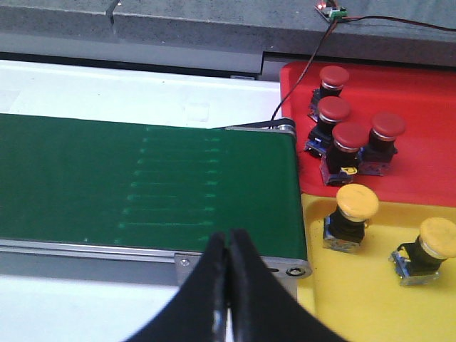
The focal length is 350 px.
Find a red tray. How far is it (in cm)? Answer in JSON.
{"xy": [420, 177], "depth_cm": 44.7}
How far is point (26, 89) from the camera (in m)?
0.529
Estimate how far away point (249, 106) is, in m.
0.526
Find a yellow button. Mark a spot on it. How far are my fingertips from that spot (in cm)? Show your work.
Where the fingertips would meet: at (234, 259), depth ≈ 11.7 cm
Yellow button: at (437, 231), depth ≈ 30.5 cm
Ahead = object depth - fingertip depth = 30.5 - 11.7 = 18.8 cm
Right of the fingertips ≈ 18.0 cm
Down from the fingertips ≈ 2.7 cm
Total distance = √(ahead² + right² + down²) = √(18.8² + 18.0² + 2.7²) = 26.2 cm
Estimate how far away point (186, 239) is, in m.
0.297
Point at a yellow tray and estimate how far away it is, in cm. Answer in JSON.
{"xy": [353, 292], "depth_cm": 34.5}
